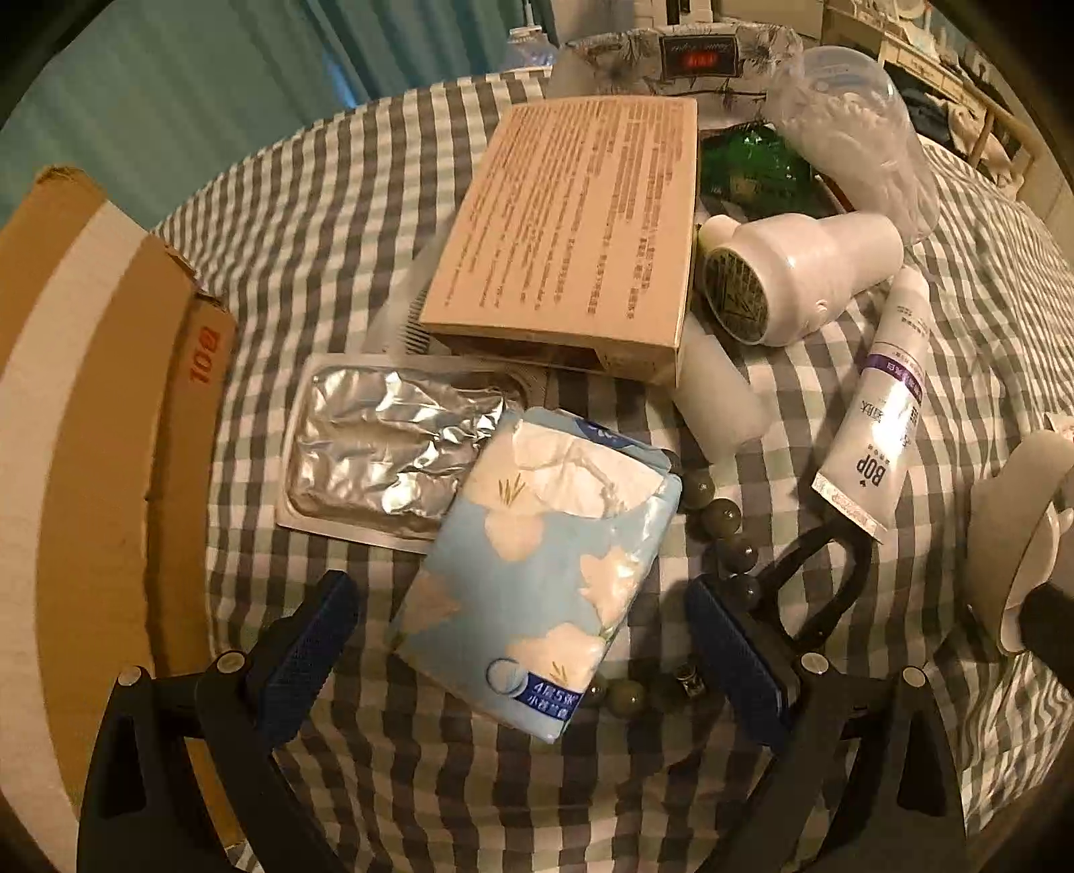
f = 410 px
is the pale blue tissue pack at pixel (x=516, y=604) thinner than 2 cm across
No.
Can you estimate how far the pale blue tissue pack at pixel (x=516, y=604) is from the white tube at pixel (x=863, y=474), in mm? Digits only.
108
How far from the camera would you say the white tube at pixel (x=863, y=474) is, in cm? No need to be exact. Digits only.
9
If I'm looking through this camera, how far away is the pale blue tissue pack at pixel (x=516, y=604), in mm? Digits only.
94
